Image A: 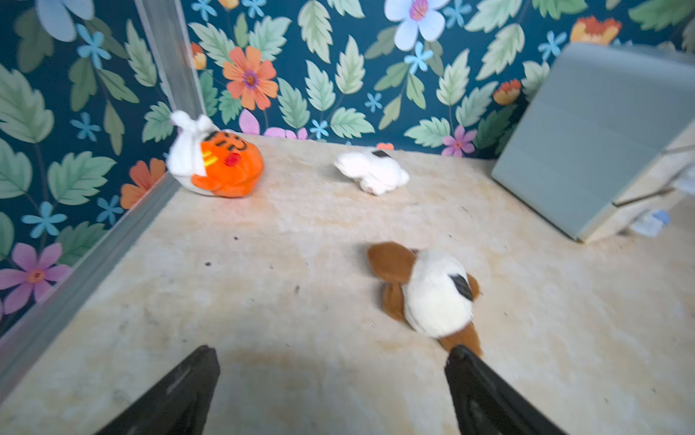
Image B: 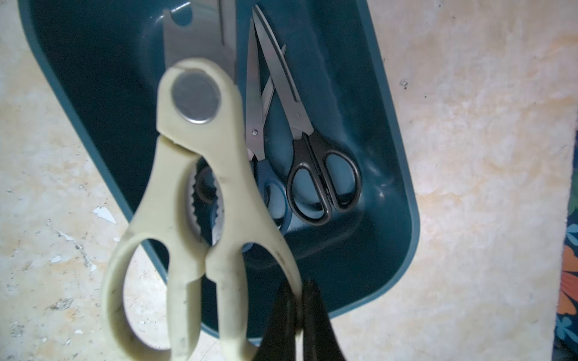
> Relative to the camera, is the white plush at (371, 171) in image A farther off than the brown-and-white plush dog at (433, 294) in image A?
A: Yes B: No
A
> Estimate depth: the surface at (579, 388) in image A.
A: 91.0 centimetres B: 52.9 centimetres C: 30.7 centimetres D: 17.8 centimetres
D
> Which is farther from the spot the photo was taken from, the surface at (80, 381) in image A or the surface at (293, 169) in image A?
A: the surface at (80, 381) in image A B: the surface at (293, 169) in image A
B
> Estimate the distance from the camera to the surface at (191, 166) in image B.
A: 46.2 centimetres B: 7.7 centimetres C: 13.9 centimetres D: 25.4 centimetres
B
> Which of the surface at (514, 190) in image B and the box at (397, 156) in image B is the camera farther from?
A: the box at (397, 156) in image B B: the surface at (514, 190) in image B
B
